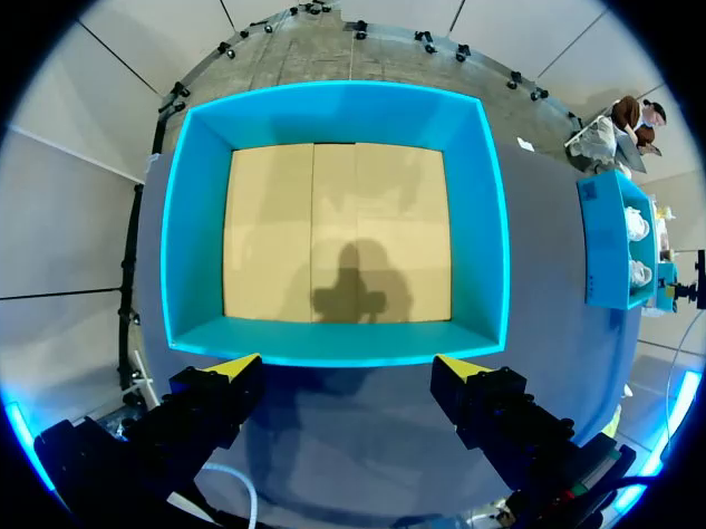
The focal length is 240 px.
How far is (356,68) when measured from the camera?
1138mm

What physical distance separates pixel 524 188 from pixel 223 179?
542 millimetres

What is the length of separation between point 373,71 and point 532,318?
61.75 inches

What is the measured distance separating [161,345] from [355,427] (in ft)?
1.32

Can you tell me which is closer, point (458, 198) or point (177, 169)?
point (177, 169)

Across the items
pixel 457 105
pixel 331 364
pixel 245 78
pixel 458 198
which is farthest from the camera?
pixel 245 78

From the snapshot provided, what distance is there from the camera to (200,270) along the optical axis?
0.892 ft

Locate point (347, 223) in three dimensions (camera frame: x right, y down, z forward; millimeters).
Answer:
(-8, -59, 339)

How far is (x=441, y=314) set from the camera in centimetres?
33.9

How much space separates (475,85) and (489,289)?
5.796ft

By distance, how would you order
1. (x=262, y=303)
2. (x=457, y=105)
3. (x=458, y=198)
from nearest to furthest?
(x=457, y=105) → (x=458, y=198) → (x=262, y=303)

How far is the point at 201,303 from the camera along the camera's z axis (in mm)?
270

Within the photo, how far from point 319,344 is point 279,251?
159mm

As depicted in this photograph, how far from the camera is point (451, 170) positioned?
0.32m

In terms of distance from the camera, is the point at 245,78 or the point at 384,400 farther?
the point at 245,78

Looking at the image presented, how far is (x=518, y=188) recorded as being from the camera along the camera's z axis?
352mm

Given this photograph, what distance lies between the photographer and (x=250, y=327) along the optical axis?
11.28 inches

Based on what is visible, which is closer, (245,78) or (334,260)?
(334,260)

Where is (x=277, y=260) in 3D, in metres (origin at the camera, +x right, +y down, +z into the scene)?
(-0.112, -0.006, 0.336)

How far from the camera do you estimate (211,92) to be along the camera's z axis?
3.642ft

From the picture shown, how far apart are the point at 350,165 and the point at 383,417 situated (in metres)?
0.41

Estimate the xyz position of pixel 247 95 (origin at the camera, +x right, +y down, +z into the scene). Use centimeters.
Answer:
(-12.6, -20.4, 20.8)

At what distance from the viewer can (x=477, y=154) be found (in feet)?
0.78
